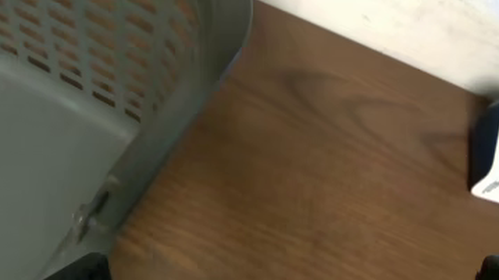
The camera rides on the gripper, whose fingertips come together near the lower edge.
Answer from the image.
From the fingertips, how far forward (along the gripper axis) is the grey basket located at [46, 0]?
=> I'd say 12.1 inches.
Determine the left-right offset of the grey basket located at [46, 0] from the fingertips.
=> 8.0 inches left to line up with the grey basket located at [46, 0].
